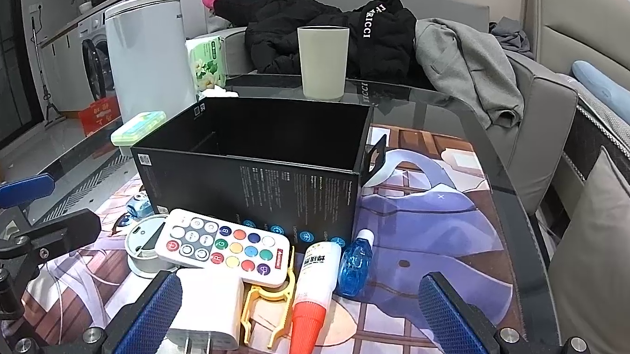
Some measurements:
right or left: where does the yellow clip at (271, 294) have to go to get to the grey round disc at (145, 245)?
=> left
Compared with 2.9 cm, is the blue dropper bottle at (355, 266) wider?
=> no
how far and which way, in camera directions (left/right, up/down, forward/back), is the white charger plug at (208, 315) from the grey round disc at (145, 245)? Answer in centimeters.
=> right: 6.8 cm, down: 2.6 cm, back: 5.4 cm
Image-space vertical direction needed to move the white remote at (224, 247) onto the open black box at (255, 170): up or down?
=> up
Taking the red-capped glue bottle at (315, 303) as the fixed target, in which direction, right or left, must the grey round disc at (145, 245) travel within the frame?
=> right
Versus the white remote at (224, 247), is the blue dropper bottle at (355, 266) further right or further left in the image?
=> right
The open black box at (255, 170) doesn't move. Which way, right or left, does the grey round disc at (145, 245) need to travel in the image to reach it?
=> right
